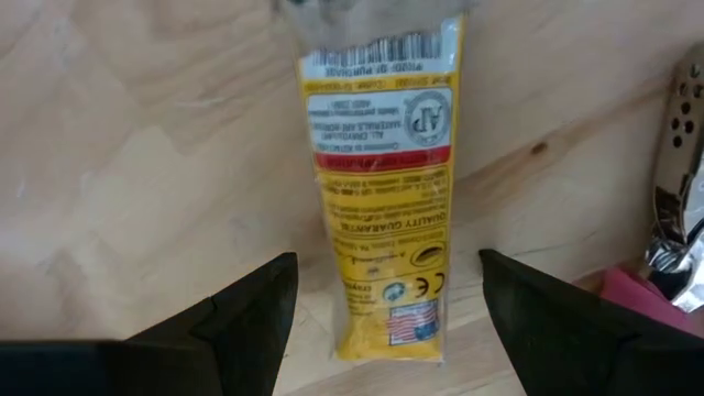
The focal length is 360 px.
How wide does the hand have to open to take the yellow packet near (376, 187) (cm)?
Around 3.4 cm across.
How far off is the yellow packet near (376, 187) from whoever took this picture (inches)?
It's roughly 3.5 in from the lens.
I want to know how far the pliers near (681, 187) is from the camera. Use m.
0.093 m from the camera.
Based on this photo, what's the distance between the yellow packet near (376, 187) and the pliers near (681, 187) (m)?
About 0.081 m, straight-line.
